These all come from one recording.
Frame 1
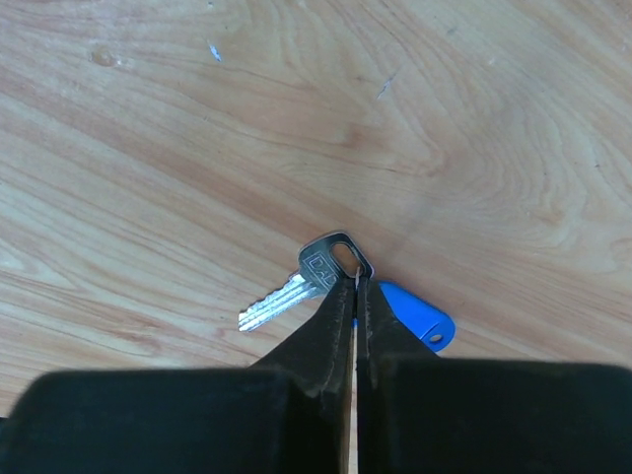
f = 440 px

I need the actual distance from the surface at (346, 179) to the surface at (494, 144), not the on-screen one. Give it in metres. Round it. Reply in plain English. It's about 0.05 m.
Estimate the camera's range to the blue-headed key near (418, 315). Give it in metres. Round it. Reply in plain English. Approximately 0.16 m.
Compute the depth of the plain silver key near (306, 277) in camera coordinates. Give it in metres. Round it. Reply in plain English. Estimated at 0.15 m.
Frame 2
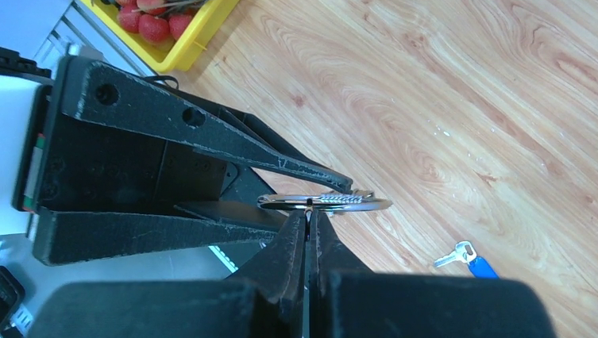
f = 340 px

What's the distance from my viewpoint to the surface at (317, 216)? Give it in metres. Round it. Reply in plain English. 0.13 m or so.
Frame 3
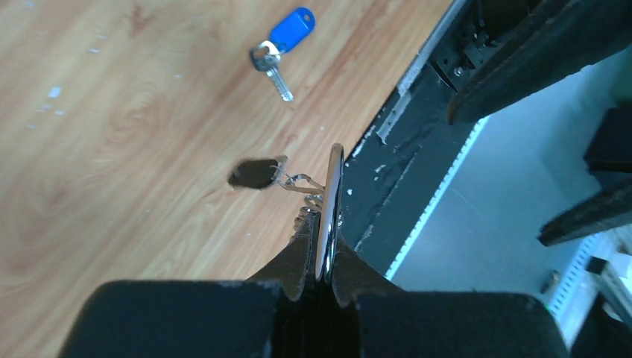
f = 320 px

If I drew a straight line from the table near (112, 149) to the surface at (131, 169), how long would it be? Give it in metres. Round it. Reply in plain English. My estimate is 0.02 m.
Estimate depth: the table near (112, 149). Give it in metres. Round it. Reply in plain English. 0.23 m or so.
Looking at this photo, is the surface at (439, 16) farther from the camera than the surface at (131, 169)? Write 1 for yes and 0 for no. 1
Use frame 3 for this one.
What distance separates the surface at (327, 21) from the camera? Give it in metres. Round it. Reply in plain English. 0.29 m.
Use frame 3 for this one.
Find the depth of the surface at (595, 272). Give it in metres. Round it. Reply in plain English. It's 0.56 m away.
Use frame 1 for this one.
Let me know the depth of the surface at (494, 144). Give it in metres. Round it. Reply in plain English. Looks like 0.13 m.
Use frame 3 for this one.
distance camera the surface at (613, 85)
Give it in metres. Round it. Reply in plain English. I'd estimate 0.52 m.
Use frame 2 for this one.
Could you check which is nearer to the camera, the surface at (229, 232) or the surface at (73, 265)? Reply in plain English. The surface at (229, 232) is nearer the lens.
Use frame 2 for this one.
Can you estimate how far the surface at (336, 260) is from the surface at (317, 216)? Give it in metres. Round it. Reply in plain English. I get 0.04 m.
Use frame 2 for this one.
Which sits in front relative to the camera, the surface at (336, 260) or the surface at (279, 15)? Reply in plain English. The surface at (336, 260) is in front.
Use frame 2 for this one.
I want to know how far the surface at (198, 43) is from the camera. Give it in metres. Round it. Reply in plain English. Roughly 0.49 m from the viewpoint.
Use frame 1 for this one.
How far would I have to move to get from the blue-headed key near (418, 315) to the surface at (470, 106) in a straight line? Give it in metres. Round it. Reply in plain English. Roughly 0.07 m.
